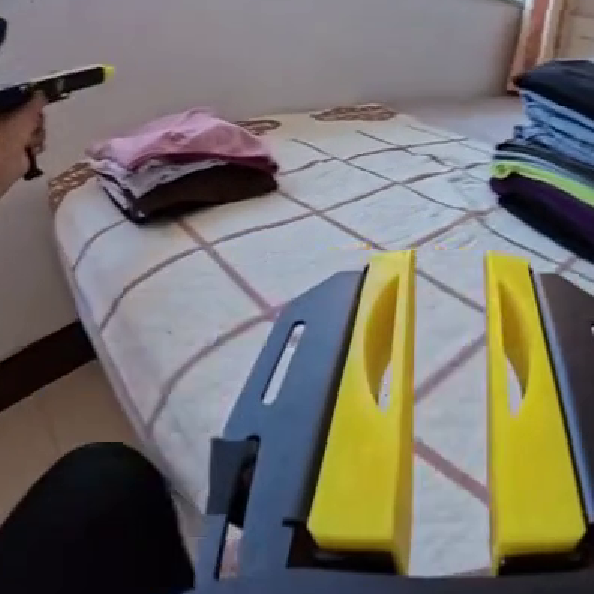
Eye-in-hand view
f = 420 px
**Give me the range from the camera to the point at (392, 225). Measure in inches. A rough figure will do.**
About 24in.

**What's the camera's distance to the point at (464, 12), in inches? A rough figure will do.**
It's 53in away.

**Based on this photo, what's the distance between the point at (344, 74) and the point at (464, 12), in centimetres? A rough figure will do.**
Best guess: 63cm.

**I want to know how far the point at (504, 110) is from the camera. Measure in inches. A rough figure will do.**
It's 54in away.

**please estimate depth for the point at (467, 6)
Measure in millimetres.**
Close to 1343mm.

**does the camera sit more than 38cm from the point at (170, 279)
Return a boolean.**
true

